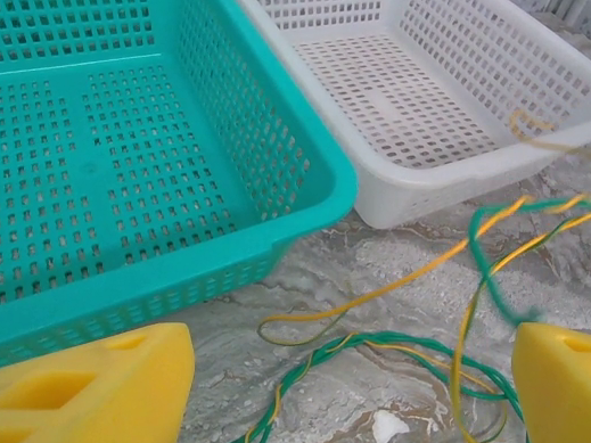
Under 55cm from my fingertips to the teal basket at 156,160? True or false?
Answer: true
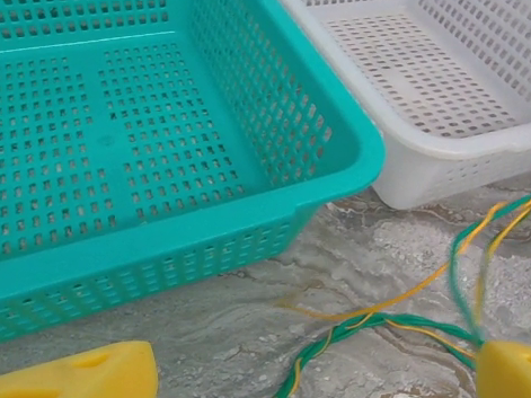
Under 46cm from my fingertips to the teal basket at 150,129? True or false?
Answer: true
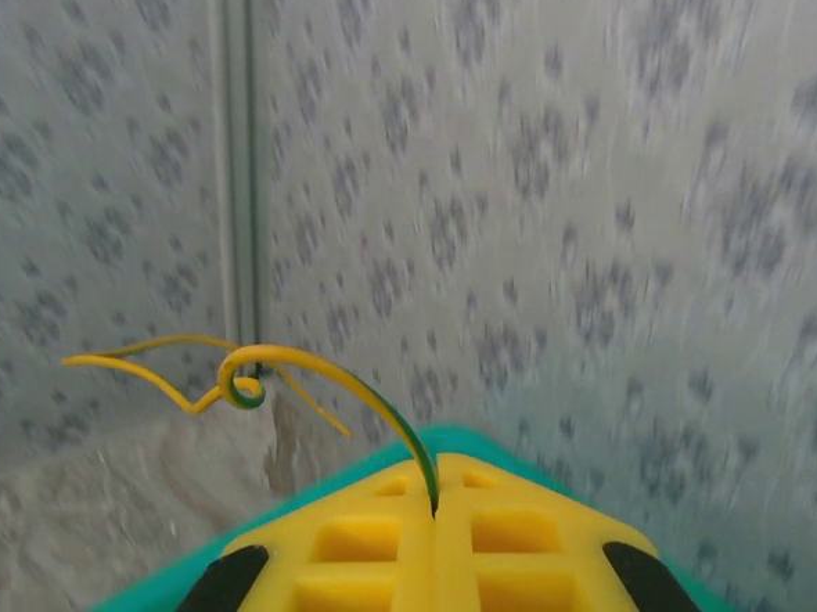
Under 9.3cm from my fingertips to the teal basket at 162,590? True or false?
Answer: false
